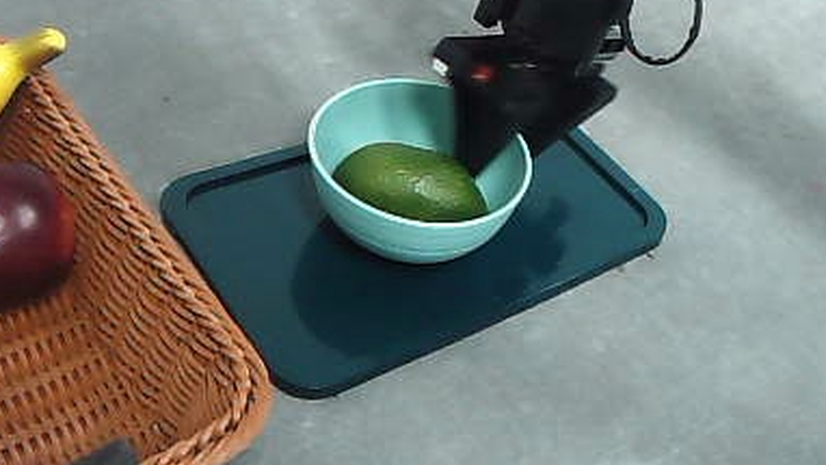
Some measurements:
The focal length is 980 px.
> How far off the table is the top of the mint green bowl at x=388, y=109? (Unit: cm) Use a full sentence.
Measured up from the table, the highest point of the mint green bowl at x=388, y=109 is at 6.0 cm.
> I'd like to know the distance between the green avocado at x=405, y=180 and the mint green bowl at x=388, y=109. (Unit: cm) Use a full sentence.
From the green avocado at x=405, y=180 to the mint green bowl at x=388, y=109 it is 5.8 cm.
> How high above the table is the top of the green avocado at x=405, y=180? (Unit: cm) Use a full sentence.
Measured up from the table, the highest point of the green avocado at x=405, y=180 is at 5.2 cm.
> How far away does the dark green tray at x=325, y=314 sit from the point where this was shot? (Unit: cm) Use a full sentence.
As far as I can tell, the dark green tray at x=325, y=314 is 50.1 cm from the camera.
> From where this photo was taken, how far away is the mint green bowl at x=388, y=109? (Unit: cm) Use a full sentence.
The z-distance from the camera to the mint green bowl at x=388, y=109 is 55.3 cm.
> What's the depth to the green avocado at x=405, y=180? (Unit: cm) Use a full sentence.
The scene depth at the green avocado at x=405, y=180 is 51.5 cm.
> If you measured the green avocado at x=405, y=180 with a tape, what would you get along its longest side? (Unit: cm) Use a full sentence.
The span of the green avocado at x=405, y=180 along its longest direction is 7.7 cm.
